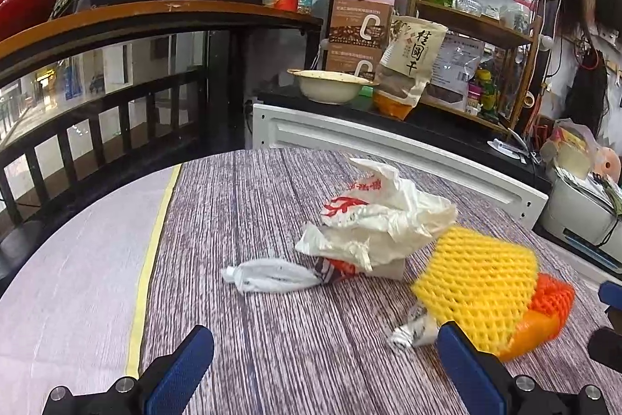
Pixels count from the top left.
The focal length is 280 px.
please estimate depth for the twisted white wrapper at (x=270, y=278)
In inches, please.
9.1 inches
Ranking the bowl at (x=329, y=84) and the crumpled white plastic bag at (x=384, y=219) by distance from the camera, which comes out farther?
The bowl
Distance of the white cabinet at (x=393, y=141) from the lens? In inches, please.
23.1 inches
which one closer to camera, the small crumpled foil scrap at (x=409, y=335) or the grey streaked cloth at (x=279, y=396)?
The grey streaked cloth
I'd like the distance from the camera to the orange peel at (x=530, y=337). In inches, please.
6.4 inches
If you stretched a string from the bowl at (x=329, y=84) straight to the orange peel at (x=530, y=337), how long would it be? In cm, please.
61.7 centimeters
